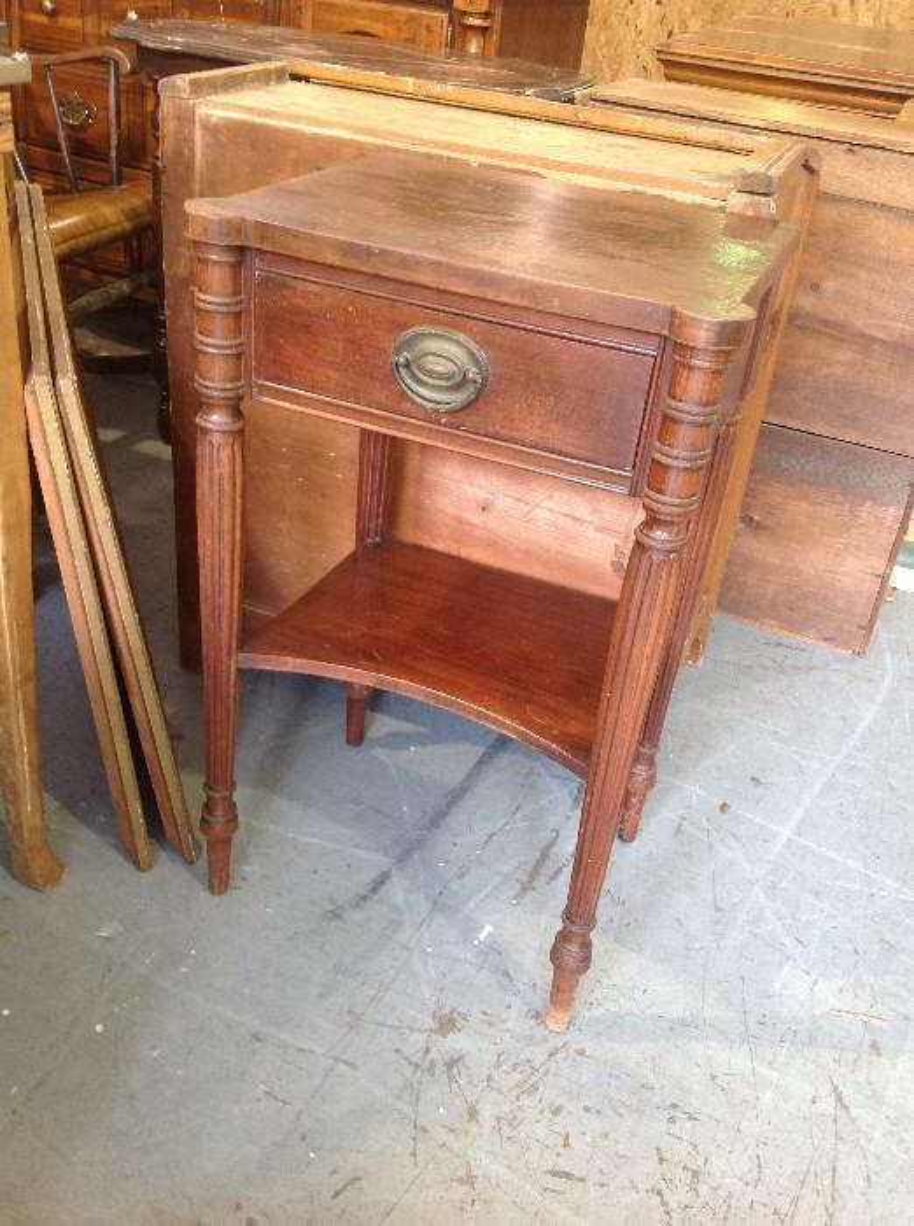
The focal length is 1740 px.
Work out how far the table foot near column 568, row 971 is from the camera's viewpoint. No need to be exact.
6 feet

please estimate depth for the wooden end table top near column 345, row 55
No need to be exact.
7 feet

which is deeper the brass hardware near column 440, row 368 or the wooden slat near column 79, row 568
the wooden slat

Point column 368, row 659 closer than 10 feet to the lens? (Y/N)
Y

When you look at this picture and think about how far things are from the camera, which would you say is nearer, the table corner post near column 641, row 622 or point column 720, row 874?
the table corner post near column 641, row 622

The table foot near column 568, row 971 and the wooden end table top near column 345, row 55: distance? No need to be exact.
4 feet

